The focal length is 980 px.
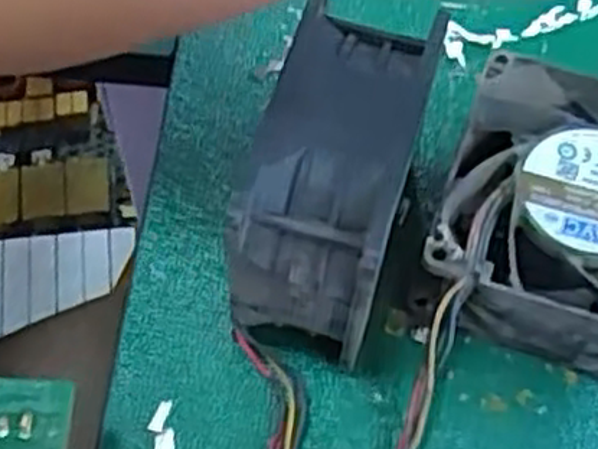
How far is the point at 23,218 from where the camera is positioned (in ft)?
3.037

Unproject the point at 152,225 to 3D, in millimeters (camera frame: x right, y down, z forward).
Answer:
(-49, 0, 327)

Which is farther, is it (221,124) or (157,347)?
(221,124)

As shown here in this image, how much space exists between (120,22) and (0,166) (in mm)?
758

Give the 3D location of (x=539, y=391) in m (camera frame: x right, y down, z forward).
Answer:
(0.073, 0.051, 0.301)

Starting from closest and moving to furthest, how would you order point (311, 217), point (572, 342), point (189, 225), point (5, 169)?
point (311, 217)
point (572, 342)
point (189, 225)
point (5, 169)

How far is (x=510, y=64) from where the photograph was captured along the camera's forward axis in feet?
1.017

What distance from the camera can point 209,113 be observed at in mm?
344

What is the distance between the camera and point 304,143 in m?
0.242

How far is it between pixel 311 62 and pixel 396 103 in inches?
1.01

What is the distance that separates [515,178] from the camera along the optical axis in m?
0.292

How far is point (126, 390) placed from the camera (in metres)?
0.297

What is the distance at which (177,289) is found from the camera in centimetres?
31.4

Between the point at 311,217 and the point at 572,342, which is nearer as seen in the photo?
the point at 311,217

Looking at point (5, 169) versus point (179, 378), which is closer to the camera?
point (179, 378)

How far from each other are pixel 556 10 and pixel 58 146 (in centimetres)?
71.4

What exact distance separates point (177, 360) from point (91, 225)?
649 millimetres

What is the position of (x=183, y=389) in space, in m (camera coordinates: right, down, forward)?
(-0.035, 0.050, 0.297)

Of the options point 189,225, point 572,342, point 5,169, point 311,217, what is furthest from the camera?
point 5,169

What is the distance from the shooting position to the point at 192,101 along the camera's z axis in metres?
0.345

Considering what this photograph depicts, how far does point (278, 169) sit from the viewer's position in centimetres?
24.1

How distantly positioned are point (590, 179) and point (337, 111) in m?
0.089

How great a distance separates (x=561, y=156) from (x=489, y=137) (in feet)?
0.082
